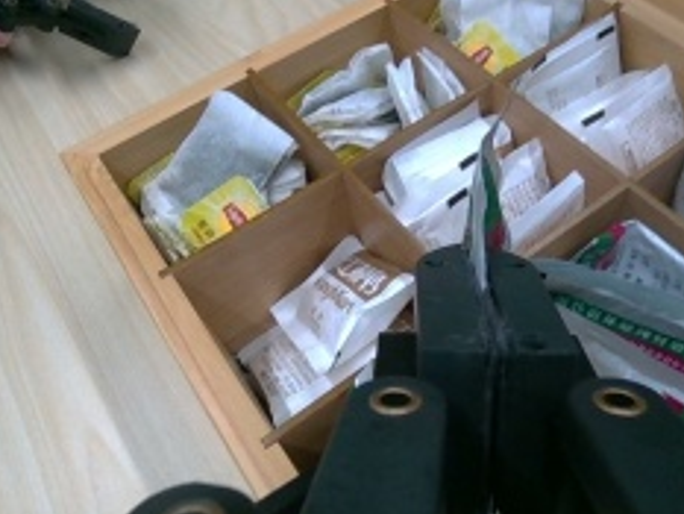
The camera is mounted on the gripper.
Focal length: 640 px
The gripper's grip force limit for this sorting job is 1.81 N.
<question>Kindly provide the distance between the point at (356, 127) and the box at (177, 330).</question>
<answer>11.5 centimetres</answer>
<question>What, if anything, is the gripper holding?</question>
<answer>It is holding a thin packet by its edge, with some green and pink on it.</answer>
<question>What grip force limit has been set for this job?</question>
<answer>The grip force limit is 1.81 N.</answer>
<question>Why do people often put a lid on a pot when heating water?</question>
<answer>A lid keeps heat and steam in, so the water boils sooner.</answer>
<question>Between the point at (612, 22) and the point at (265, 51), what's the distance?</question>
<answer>14.5 centimetres</answer>
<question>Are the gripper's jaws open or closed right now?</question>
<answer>The jaws are closed, pressed together.</answer>
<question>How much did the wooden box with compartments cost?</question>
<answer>The photo doesn't show what the wooden box cost, so I can't tell.</answer>
